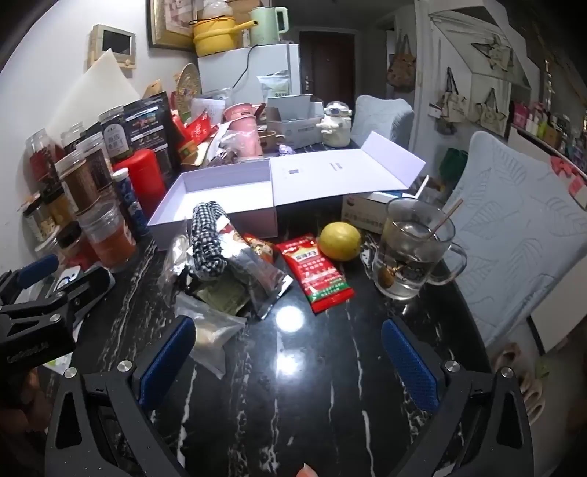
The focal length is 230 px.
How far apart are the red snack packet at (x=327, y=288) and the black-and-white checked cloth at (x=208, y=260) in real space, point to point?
The distance is about 5.8 in.
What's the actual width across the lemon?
That'd be about 2.3 in.
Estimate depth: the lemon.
Its depth is about 11.6 in.
